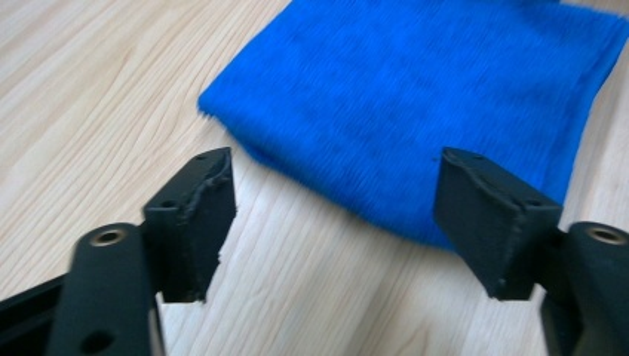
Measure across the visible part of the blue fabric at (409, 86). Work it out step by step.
True span: about 16.1 cm
Edge pixels: (265, 29), (574, 151)
Span in pixels = sqrt((574 - 265)^2 + (151 - 29)^2) = 332 px
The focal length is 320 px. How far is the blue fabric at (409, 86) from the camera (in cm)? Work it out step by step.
Depth = focal length * true span / span in pixels = 320 * 16.1 / 332 = 15.5 cm
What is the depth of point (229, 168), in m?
0.098
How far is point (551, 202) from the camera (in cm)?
7.1
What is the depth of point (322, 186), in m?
0.143
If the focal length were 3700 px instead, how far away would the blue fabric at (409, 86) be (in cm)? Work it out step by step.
Depth = focal length * true span / span in pixels = 3700 * 16.1 / 332 = 179.4 cm
